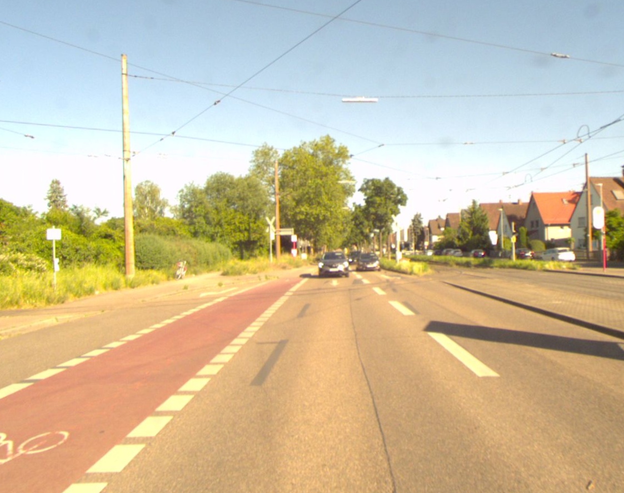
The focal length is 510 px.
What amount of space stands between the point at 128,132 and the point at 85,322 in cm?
1274

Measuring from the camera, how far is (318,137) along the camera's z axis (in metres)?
74.9

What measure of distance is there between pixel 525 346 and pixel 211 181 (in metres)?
54.6

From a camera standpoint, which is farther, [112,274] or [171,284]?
[171,284]

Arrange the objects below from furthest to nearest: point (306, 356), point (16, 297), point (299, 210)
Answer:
point (299, 210), point (16, 297), point (306, 356)

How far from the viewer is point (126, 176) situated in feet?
76.5

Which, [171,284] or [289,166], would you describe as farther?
[289,166]

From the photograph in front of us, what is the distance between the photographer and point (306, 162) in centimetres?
7002

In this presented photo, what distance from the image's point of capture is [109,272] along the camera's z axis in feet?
75.2

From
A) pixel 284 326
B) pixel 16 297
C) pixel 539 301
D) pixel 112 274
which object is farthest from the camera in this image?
pixel 112 274

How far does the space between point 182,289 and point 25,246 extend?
881cm

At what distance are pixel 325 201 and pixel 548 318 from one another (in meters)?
59.7

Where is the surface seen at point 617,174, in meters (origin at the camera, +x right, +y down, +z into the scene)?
(37.85, -8.87, 60.59)

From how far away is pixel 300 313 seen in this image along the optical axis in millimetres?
13375

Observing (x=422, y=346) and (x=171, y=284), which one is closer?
(x=422, y=346)

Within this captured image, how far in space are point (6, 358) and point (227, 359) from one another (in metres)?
3.87

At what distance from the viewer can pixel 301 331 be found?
10423 millimetres

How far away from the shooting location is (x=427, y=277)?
87.5ft

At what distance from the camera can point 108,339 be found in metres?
10.3

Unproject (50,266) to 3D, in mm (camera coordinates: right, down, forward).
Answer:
(-11796, 935, 23590)

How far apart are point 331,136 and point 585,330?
66.7 meters

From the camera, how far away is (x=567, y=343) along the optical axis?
8.31 metres

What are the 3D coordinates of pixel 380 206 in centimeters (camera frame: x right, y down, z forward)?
(728, -417, 5226)
